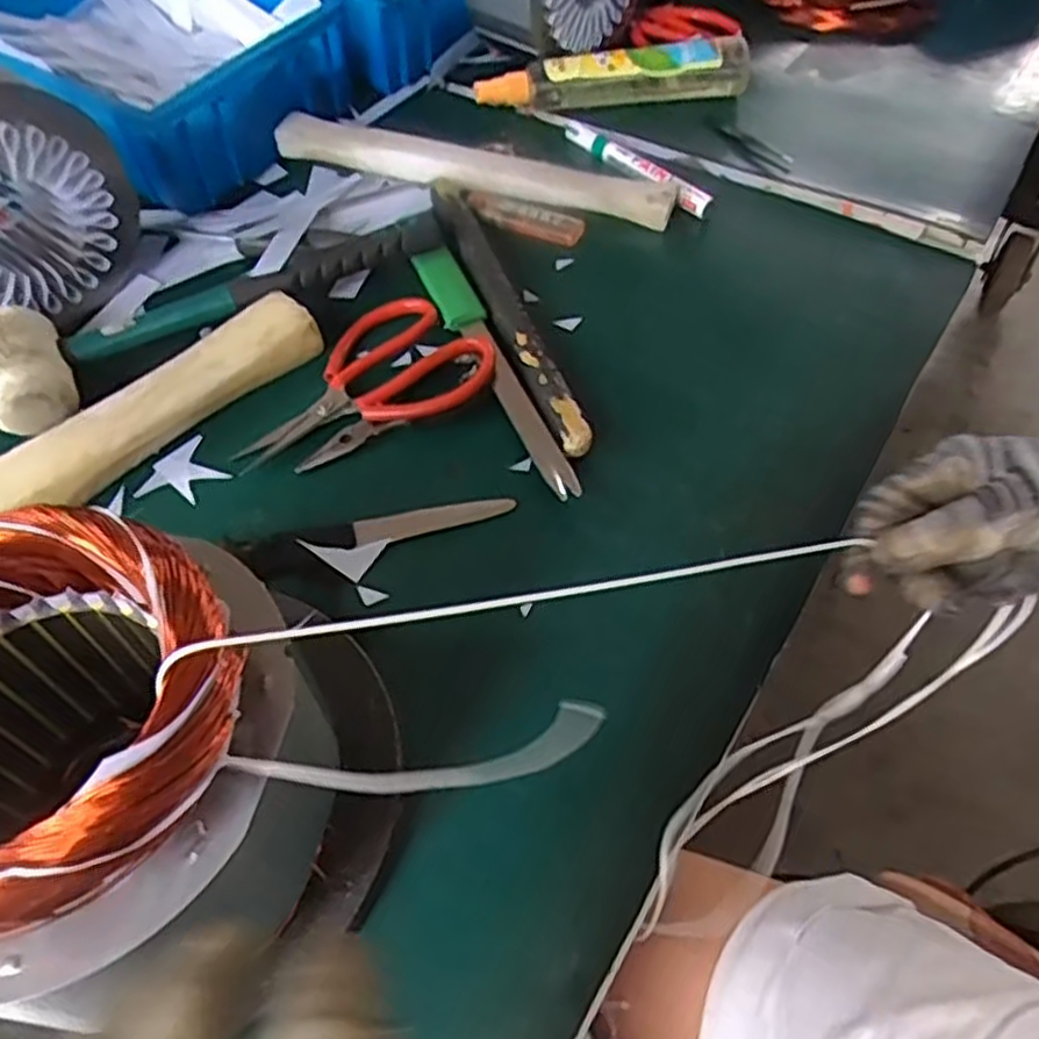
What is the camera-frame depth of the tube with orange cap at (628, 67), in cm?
66.1
